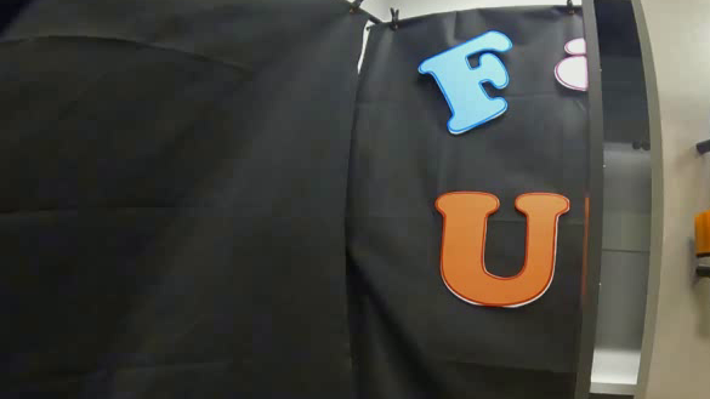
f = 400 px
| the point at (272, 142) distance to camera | 0.91 meters |
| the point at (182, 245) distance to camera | 0.75 meters |
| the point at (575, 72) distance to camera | 0.85 meters |
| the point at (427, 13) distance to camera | 1.19 meters |
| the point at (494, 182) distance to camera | 0.86 meters |
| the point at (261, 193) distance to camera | 0.87 meters |
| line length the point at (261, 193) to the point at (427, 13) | 0.87 meters |
